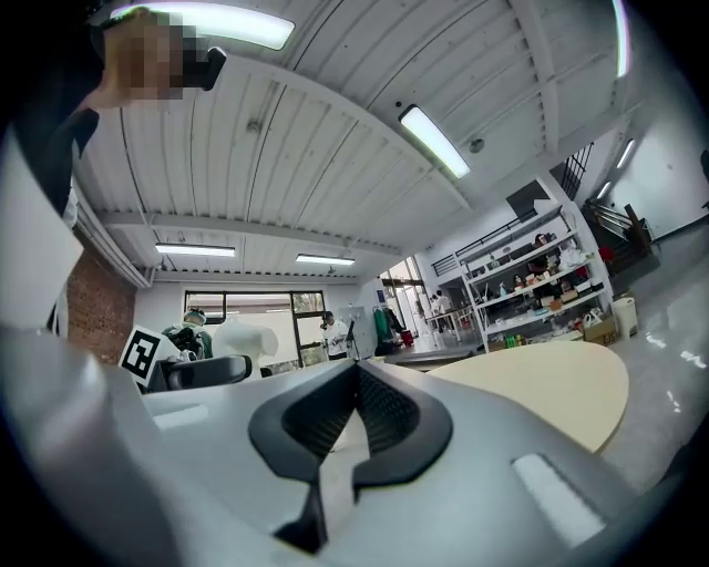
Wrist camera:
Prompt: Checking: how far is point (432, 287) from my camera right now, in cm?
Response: about 527.1 centimetres

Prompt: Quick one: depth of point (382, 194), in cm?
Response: about 220.6 centimetres

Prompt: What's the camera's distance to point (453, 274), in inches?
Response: about 202.7 inches

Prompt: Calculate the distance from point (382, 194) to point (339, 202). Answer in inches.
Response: about 24.4 inches

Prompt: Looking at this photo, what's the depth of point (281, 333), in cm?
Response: about 370.3 centimetres

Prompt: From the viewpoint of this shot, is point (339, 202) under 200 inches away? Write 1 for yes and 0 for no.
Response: 1

